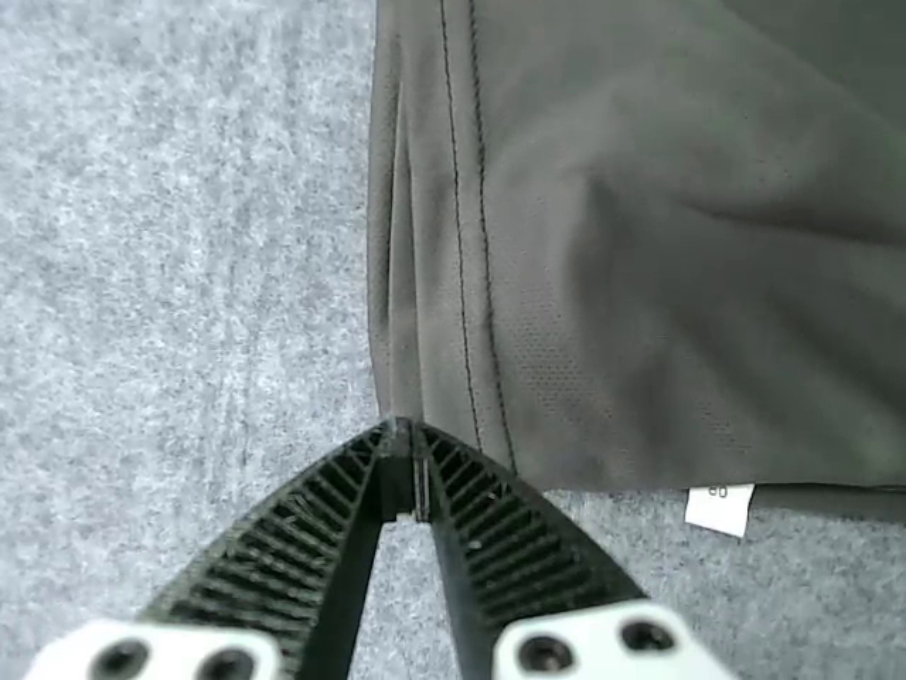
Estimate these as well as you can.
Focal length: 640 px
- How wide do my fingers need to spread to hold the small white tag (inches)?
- 0.6 inches
